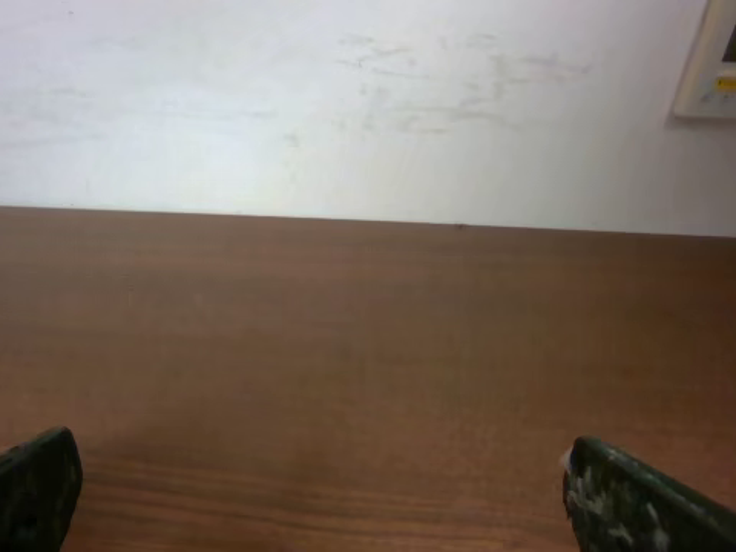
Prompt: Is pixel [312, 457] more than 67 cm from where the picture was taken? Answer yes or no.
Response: No

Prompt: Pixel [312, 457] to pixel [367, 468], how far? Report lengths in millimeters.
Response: About 34 mm

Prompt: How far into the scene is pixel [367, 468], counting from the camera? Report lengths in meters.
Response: About 0.299 m

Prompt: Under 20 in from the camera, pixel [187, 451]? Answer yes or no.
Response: Yes

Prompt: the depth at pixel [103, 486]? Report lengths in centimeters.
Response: About 27.3 cm

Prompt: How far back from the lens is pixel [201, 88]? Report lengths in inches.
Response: About 21.7 in

